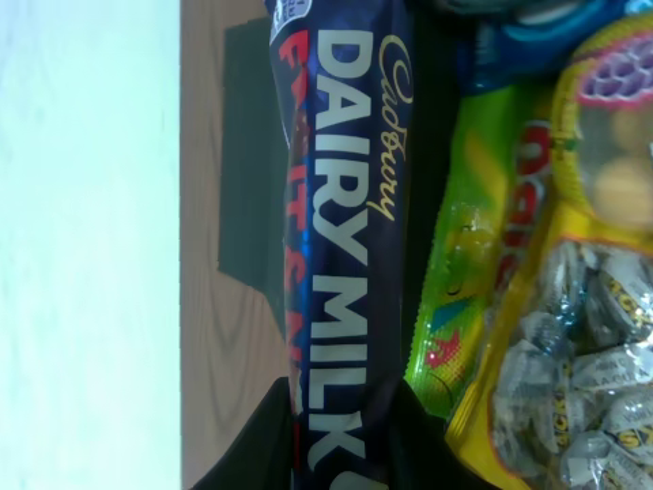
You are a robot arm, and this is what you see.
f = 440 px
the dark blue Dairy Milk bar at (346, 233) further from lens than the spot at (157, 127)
No.
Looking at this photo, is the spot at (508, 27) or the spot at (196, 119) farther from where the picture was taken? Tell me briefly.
That's the spot at (196, 119).
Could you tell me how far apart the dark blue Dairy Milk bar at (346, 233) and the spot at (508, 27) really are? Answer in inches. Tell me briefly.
I'd say 4.2 inches.
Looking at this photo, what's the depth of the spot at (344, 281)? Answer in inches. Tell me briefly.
Approximately 2.8 inches.
